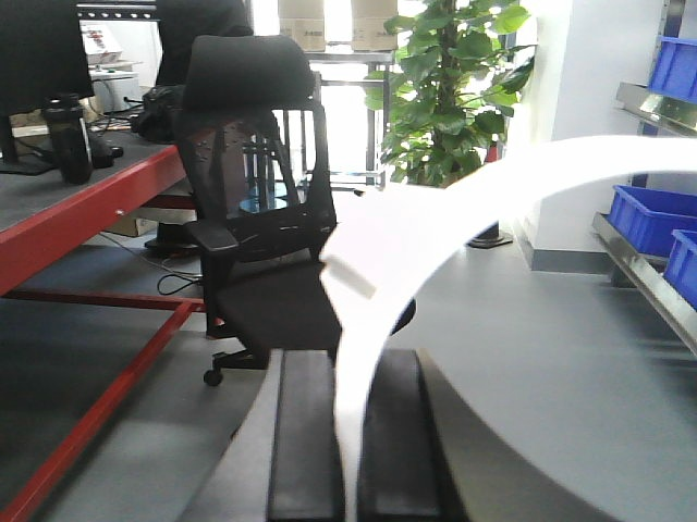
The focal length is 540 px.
**Question:** how far away is the surface at (577,30) from the camera in this shot
Options: 2.09 meters | 3.94 meters
**Answer:** 2.09 meters

**Question:** Which is more close to camera, the surface at (121,172) or the surface at (178,430)?
Options: the surface at (178,430) | the surface at (121,172)
**Answer:** the surface at (121,172)

**Question:** Tell me if the surface at (534,374) is beyond 4.2 meters from the camera.
Options: No | Yes
**Answer:** No

**Question:** depth of the surface at (148,432)
Options: 1.61 meters | 0.83 meters
**Answer:** 1.61 meters

**Question:** Where along the depth axis is the surface at (615,79), counting from the camera?
Options: 2.12 meters | 0.97 meters
**Answer:** 2.12 meters

